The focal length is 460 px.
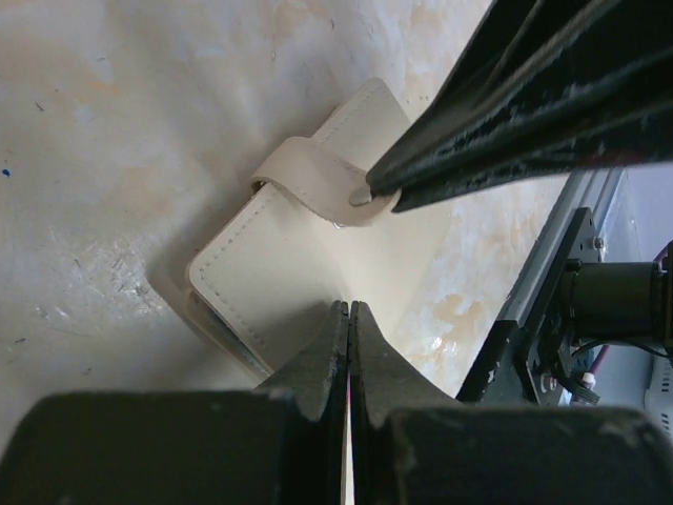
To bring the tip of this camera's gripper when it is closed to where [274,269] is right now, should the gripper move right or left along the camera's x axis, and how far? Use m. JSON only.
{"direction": "left", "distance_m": 0.022}

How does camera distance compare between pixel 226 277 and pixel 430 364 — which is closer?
pixel 226 277

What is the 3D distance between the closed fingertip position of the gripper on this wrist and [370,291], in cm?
2.2

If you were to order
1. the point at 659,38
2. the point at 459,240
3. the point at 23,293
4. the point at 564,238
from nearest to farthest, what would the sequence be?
the point at 659,38, the point at 23,293, the point at 459,240, the point at 564,238

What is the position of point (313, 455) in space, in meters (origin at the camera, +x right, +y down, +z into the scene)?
(-0.002, 0.021, 0.048)

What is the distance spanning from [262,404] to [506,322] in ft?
0.943

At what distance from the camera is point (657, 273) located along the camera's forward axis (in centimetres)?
30.8

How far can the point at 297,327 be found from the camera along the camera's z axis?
0.463ft

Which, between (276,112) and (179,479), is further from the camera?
(276,112)

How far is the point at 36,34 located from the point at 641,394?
71.7 centimetres

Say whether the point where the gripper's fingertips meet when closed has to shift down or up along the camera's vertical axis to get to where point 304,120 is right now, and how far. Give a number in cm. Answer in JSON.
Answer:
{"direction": "up", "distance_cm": 6.7}

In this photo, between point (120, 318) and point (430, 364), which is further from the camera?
point (430, 364)

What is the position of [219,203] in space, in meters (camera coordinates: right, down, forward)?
(-0.035, -0.015, 0.137)

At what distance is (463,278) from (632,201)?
466 mm

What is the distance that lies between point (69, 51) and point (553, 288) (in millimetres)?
320

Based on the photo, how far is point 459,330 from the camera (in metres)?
0.242

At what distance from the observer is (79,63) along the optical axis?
0.359 feet

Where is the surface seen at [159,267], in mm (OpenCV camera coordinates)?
(-47, 4, 123)

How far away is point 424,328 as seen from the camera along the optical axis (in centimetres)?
21.7

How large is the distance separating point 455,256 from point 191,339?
15.5 centimetres

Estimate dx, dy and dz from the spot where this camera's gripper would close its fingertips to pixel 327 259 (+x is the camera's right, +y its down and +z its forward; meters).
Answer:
(-0.007, -0.017, 0.003)

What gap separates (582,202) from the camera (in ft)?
1.367

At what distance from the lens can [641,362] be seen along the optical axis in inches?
23.37

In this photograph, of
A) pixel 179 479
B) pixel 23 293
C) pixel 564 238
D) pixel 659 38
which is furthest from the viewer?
pixel 564 238

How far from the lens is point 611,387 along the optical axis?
18.60 inches

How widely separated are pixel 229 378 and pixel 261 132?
78mm

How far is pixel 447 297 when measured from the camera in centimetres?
23.4
